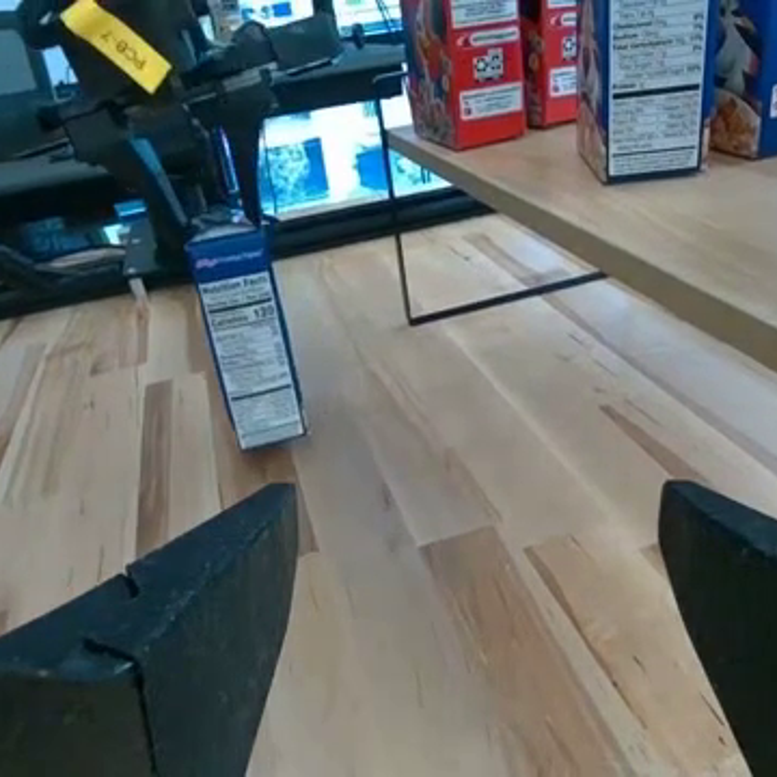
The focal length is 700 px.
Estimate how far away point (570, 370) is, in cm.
46.0
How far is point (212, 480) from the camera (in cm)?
40.0
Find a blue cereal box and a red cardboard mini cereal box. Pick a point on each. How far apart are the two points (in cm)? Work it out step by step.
Blue cereal box: pixel (227, 251), depth ≈ 35.2 cm
Red cardboard mini cereal box: pixel (462, 31), depth ≈ 35.5 cm
Difference in the image plane ≈ 16.4 cm
Depth difference = 35.5 − 35.2 = 0.3 cm
Distance = √(difference in the image plane² + depth difference²) = √(16.4² + 0.3²) = 16.4 cm
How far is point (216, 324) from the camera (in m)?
0.365
